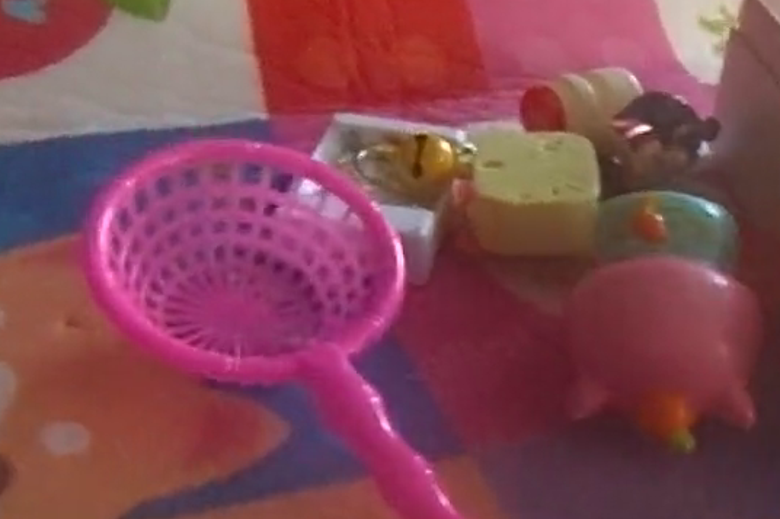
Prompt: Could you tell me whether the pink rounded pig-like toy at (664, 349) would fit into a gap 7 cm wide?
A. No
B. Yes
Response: B. Yes

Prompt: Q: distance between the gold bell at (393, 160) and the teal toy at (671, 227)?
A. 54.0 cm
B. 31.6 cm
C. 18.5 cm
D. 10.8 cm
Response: D. 10.8 cm

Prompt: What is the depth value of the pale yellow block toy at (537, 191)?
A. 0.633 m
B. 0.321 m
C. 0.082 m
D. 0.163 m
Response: B. 0.321 m

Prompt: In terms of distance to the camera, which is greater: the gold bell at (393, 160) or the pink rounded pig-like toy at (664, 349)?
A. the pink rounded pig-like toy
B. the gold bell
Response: B. the gold bell

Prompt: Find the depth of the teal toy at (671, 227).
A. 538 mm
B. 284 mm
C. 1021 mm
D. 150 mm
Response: B. 284 mm

